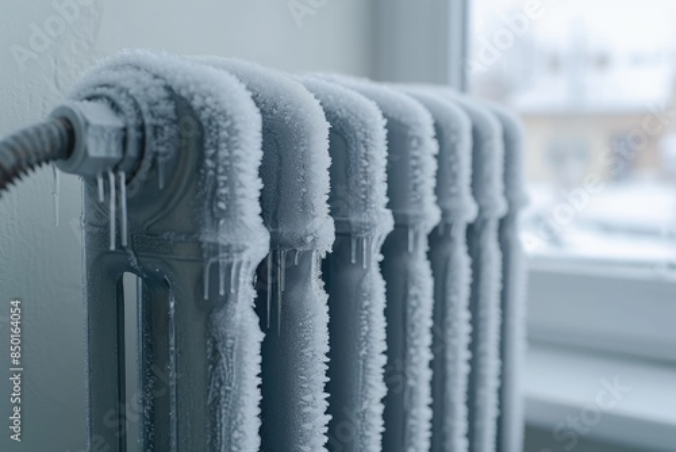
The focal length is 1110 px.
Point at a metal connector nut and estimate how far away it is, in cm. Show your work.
Pixel: (92, 137)
Endpoints: (87, 102), (98, 175)
Span in the image = sqrt((98 - 87)^2 + (175 - 102)^2) = 74 px
Real span: about 3.8 cm
Depth = focal length * real span / span in the image = 1110 * 3.8 / 74 = 57.0 cm
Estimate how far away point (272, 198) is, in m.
0.633
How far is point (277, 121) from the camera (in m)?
0.629
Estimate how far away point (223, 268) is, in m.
0.590
